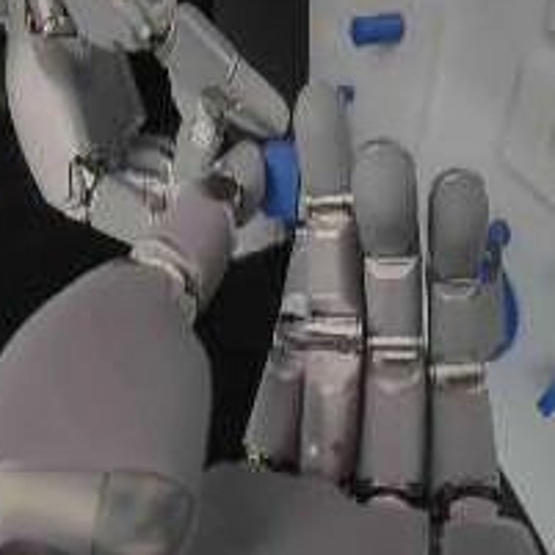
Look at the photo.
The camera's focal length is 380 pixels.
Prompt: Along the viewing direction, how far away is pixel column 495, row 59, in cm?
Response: 18.0 centimetres, roughly.

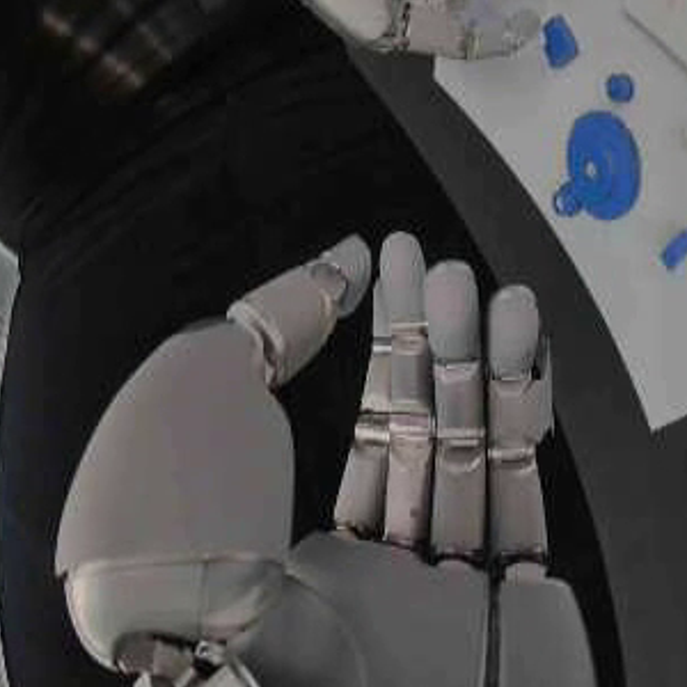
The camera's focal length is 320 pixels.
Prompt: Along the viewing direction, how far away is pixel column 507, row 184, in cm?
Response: 29.2 centimetres, roughly.

